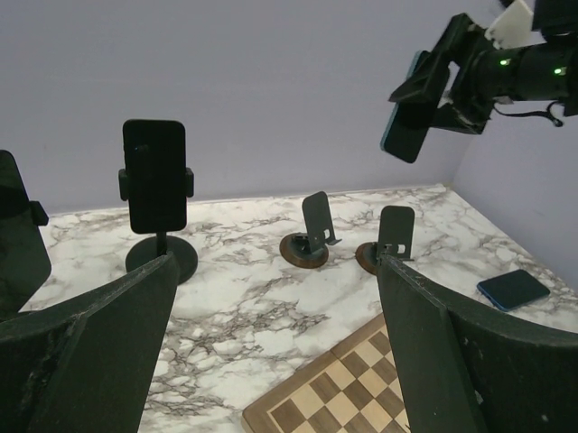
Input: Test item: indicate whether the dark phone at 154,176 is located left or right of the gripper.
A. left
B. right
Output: A
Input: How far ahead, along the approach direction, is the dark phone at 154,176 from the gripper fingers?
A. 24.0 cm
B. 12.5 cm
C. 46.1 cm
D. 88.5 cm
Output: A
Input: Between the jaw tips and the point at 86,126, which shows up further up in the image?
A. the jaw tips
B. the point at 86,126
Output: B
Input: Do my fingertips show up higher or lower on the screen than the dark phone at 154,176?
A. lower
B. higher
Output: A
